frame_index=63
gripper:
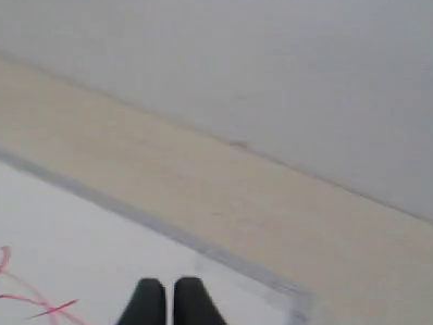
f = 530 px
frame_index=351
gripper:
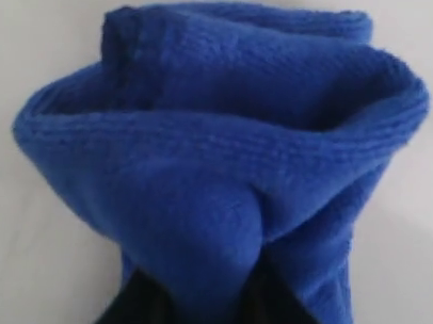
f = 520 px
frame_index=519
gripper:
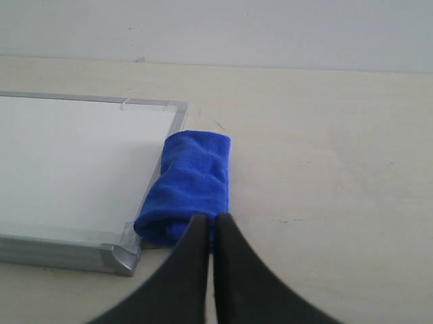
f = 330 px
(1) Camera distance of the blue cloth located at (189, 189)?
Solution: ~12.8in.
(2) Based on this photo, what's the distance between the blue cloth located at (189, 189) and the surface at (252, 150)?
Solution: ~5.5in.
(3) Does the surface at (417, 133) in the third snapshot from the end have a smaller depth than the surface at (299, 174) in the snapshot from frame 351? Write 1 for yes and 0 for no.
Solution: 0
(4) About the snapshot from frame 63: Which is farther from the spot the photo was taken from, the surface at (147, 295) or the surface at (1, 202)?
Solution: The surface at (1, 202).
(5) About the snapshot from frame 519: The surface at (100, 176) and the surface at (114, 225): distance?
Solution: ~3.2in.
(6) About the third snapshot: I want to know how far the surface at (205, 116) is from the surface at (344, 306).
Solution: ~12.6in.
